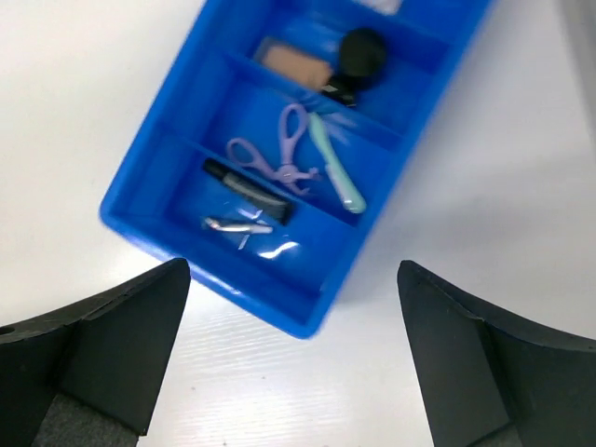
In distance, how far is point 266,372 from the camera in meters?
0.352

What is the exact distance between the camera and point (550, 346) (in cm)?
6.3

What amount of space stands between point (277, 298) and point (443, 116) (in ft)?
0.739

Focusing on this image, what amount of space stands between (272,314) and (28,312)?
0.293 metres

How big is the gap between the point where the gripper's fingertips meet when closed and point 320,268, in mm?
200

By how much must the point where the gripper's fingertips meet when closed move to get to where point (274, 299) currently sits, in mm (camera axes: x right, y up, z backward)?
(-20, -45, -148)

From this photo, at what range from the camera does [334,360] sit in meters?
0.345

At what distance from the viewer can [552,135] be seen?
32.9cm

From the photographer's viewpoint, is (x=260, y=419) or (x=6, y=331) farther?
(x=260, y=419)

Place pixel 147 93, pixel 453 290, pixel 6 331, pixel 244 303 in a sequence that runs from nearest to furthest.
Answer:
pixel 6 331
pixel 453 290
pixel 244 303
pixel 147 93

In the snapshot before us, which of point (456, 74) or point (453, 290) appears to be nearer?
point (453, 290)

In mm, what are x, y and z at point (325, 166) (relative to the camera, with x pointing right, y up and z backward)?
(18, 52, -346)

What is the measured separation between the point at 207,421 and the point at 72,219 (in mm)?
250

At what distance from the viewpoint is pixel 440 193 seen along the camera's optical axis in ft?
1.109

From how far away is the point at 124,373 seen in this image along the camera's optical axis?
0.322ft

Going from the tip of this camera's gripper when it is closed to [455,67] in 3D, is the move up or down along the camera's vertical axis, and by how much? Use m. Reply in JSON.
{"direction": "up", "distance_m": 0.127}

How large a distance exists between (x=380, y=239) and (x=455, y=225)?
0.229 ft

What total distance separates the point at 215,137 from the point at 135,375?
0.948 ft

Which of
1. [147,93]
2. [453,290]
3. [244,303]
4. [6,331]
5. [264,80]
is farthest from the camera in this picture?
[147,93]

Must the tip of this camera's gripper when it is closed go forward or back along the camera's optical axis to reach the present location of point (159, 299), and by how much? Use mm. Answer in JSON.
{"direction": "back", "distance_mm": 28}

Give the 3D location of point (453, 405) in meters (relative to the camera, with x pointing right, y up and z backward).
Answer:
(0.038, -0.048, -0.094)

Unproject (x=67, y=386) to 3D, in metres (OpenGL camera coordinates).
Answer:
(-0.050, -0.035, -0.075)

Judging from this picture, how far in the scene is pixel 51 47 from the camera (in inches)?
15.27

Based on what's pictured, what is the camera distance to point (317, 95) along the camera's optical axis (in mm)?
293

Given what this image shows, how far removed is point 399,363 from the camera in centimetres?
33.8

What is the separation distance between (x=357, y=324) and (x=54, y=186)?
0.345 m

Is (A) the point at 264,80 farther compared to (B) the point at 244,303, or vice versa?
(A) the point at 264,80
